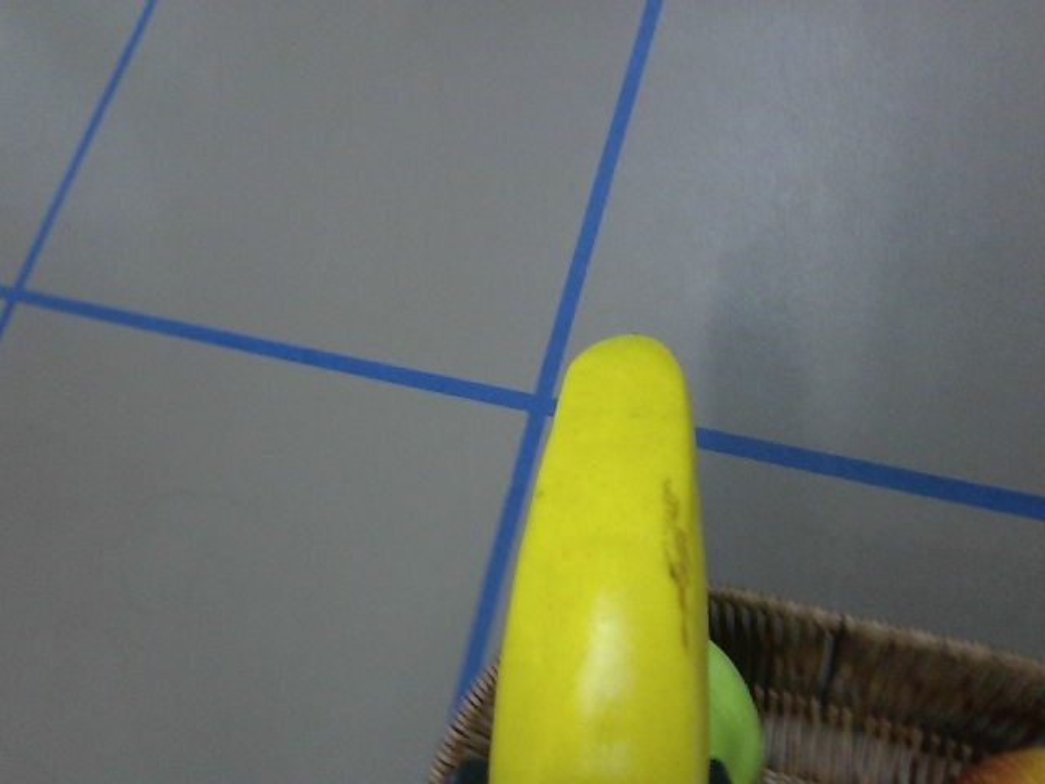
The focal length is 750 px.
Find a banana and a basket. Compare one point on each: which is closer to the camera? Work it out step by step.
Banana: pixel (603, 574), depth: about 14.1 cm
Basket: pixel (866, 694), depth: about 29.2 cm
Compare the depths: 14.1 < 29.2
Answer: banana
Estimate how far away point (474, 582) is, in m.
0.367
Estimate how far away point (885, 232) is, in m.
0.362
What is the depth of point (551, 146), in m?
0.430
